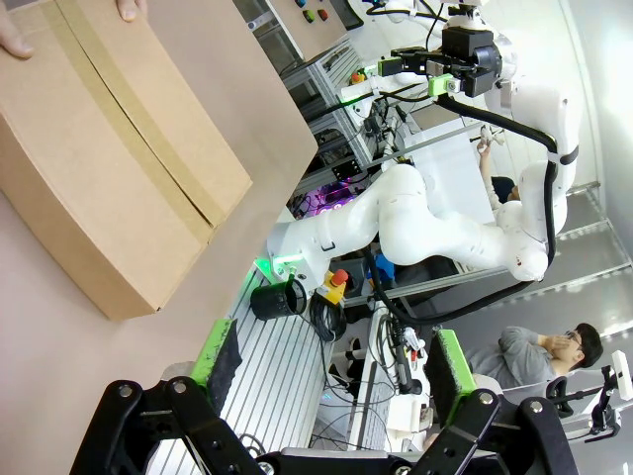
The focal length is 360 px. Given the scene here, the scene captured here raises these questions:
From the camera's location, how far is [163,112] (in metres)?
0.38

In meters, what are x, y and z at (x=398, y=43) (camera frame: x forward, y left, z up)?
(2.591, -0.668, 1.639)

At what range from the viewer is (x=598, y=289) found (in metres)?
2.20

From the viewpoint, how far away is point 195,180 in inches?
15.77

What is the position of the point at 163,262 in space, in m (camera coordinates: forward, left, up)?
(0.338, 0.154, -0.020)

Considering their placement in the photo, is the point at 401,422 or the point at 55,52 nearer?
the point at 55,52

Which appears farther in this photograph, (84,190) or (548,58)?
(548,58)

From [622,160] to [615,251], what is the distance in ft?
2.52

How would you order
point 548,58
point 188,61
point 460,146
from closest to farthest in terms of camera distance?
point 188,61
point 460,146
point 548,58

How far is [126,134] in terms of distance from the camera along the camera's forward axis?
1.065 ft

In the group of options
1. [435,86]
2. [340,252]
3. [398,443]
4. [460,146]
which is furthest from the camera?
[460,146]

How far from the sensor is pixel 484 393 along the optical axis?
0.305ft

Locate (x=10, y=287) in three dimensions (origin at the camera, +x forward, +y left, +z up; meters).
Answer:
(0.265, 0.309, -0.045)

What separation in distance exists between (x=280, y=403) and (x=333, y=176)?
137.7 centimetres

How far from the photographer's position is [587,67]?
6.945 feet

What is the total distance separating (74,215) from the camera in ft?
0.86

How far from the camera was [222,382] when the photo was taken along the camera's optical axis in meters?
0.12

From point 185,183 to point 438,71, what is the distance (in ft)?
1.16

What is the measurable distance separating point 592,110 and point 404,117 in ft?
5.94

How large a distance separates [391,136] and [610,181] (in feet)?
6.99

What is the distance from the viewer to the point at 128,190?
1.037 feet

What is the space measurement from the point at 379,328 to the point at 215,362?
3.361ft

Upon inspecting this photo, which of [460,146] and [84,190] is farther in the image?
[460,146]
